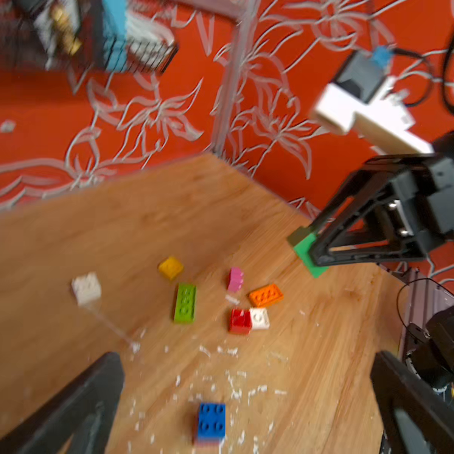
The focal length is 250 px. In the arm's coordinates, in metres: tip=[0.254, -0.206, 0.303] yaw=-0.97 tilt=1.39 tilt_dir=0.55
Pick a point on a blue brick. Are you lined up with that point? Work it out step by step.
Blue brick: pixel (212, 420)
Where the gripper would land if it went straight down: below the image
Error right in the image ≈ 0.036 m
Error up in the image ≈ 0.058 m
Image right, in the arm's axes = (cos(yaw), sin(yaw)) = (cos(-0.97), sin(-0.97)) = (0.565, -0.825)
Image up, in the arm's axes = (-sin(yaw), cos(yaw)) = (0.825, 0.565)
Move = error right × image right + error up × image up = 0.036 × (0.565, -0.825) + 0.058 × (0.825, 0.565) = (0.068, 0.003) m
Target = tip + move = (0.254, -0.206) + (0.068, 0.003) = (0.322, -0.203) m
Distance to move = √(0.068² + 0.003²) = 0.068 m
Lined up (within 0.02 m)? 0.068 ≥ 0.02, so no
